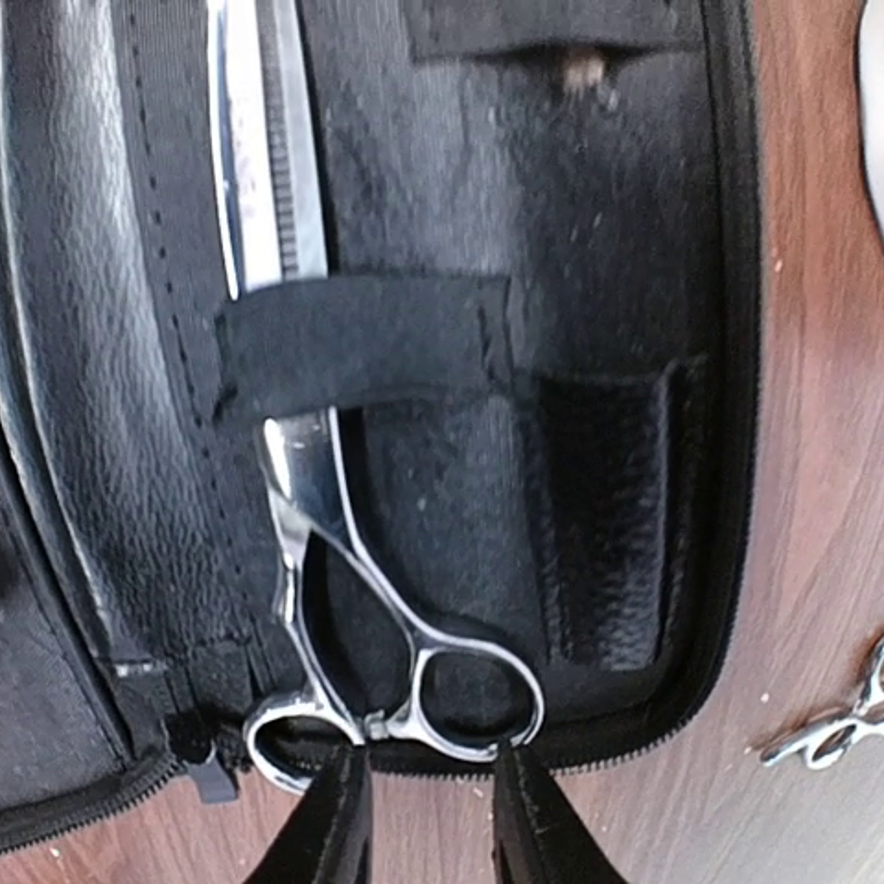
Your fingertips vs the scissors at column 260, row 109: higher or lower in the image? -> lower
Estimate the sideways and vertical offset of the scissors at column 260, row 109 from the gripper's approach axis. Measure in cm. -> left by 2.5 centimeters; up by 9.8 centimeters
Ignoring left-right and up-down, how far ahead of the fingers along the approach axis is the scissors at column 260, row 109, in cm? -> 2.6 centimeters
